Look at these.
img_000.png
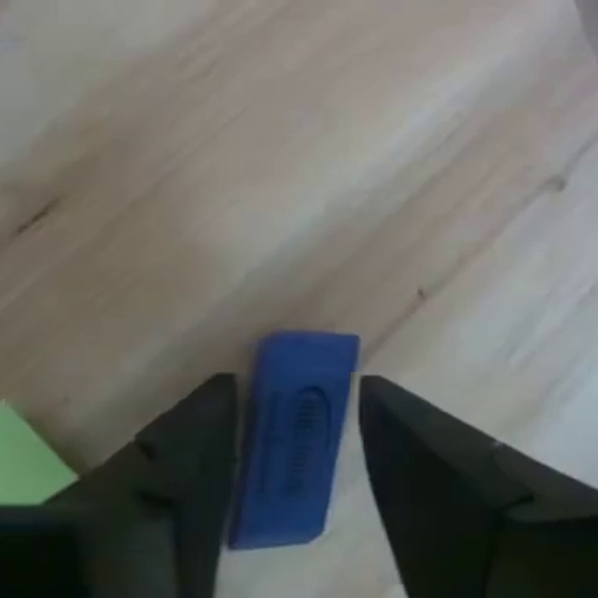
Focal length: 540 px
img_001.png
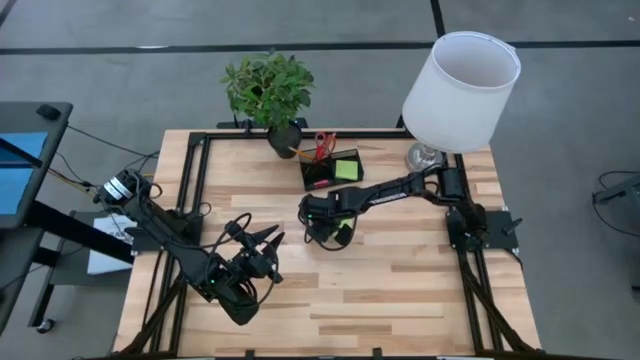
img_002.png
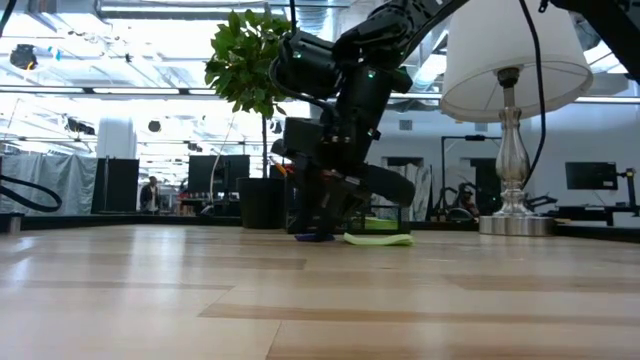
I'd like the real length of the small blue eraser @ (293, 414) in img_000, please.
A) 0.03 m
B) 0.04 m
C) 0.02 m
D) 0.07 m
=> B) 0.04 m
